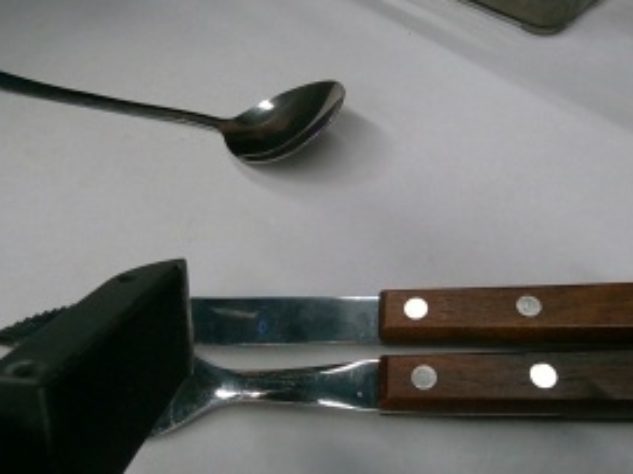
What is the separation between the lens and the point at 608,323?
0.111 metres

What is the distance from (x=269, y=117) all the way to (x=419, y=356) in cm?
10.2

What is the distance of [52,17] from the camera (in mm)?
263

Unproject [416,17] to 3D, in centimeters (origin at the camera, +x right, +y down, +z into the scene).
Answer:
(4.3, -9.4, 21.5)

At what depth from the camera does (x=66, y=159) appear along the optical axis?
19.4 cm

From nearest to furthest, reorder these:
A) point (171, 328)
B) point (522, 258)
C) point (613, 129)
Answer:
point (171, 328), point (522, 258), point (613, 129)

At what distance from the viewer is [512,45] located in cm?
19.4

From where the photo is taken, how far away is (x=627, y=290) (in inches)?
4.52

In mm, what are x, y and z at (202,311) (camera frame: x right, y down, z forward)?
(-30, 20, 140)

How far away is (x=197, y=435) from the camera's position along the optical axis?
0.123m

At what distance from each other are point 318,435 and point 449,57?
0.150m

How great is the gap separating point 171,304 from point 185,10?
0.211 m

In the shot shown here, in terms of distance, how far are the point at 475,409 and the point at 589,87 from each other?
0.129m

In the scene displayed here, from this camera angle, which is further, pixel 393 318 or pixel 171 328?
pixel 393 318

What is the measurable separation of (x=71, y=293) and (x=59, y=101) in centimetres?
9.9

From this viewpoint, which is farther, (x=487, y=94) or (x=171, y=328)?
(x=487, y=94)

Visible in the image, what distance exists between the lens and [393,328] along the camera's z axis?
12.2 cm

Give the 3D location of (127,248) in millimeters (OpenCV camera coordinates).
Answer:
(-57, 4, 163)

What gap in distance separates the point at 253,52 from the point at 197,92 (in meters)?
0.031

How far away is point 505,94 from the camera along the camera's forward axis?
0.178 metres

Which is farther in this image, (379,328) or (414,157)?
(414,157)

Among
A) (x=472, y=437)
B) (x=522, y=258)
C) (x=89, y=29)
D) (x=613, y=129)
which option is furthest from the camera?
(x=89, y=29)

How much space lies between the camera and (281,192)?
0.546 feet
